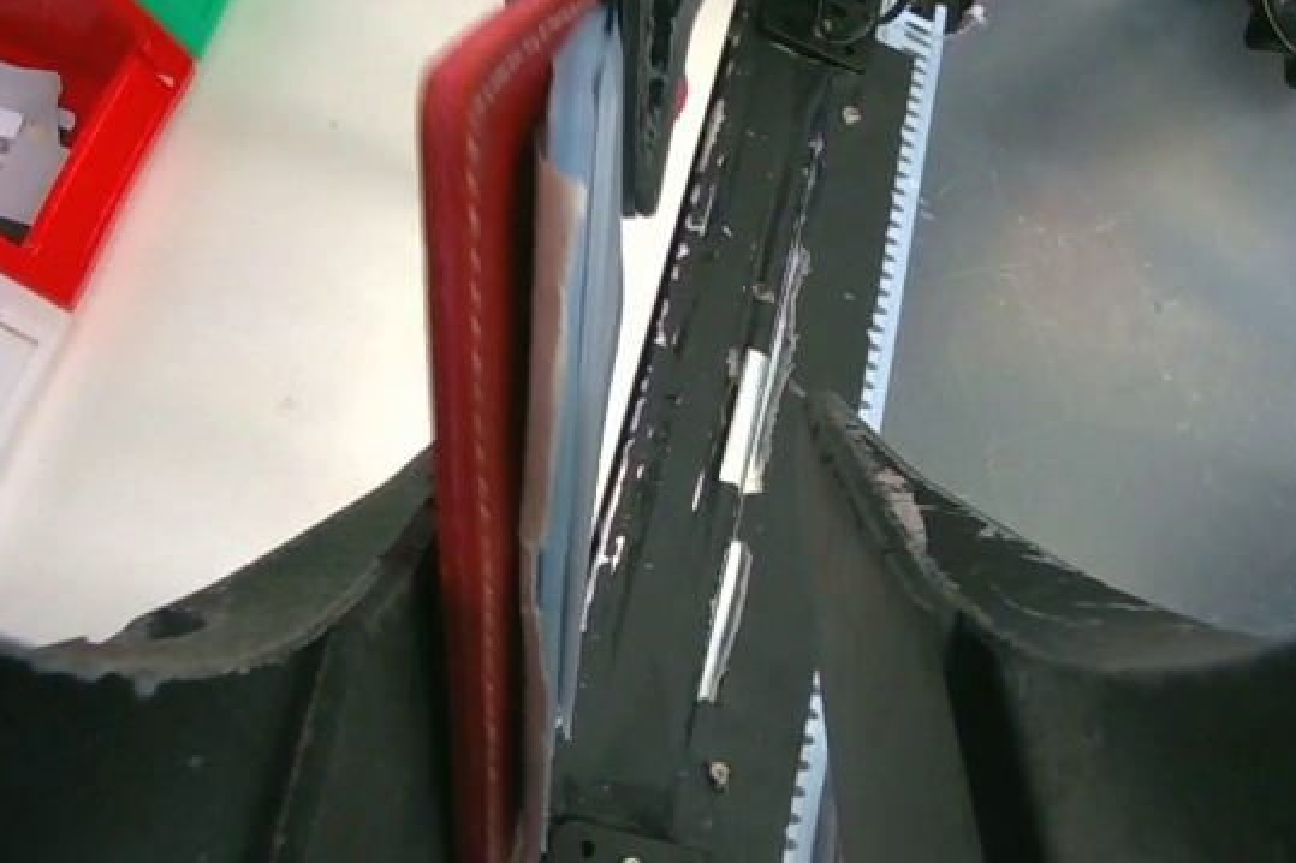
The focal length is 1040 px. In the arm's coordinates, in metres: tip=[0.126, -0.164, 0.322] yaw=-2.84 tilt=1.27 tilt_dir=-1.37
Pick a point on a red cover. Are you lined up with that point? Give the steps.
Red cover: pixel (486, 80)
Spot straight below the gripper: (429, 600)
Gap right in the image: about -0.036 m (as if seen from straight overhead; perspective puts the point's pixel right of the landing spot)
Gap up in the image: about 0.007 m
Image right, in the arm's axes = (cos(yaw), sin(yaw)) = (cos(-2.84), sin(-2.84)) = (-0.955, -0.297)
Image up, in the arm's axes = (-sin(yaw), cos(yaw)) = (0.297, -0.955)
Move = gap right * image right + gap up * image up = -0.036 * (-0.955, -0.297) + 0.007 * (0.297, -0.955) = (0.036, 0.004) m
Goal = tip + move = (0.126, -0.164) + (0.036, 0.004) = (0.162, -0.160) m
Length of the move = sqrt(0.036^2 + 0.004^2) = 0.036 m
Lined up (within 0.02 m)? 0.036 >= 0.02, so no
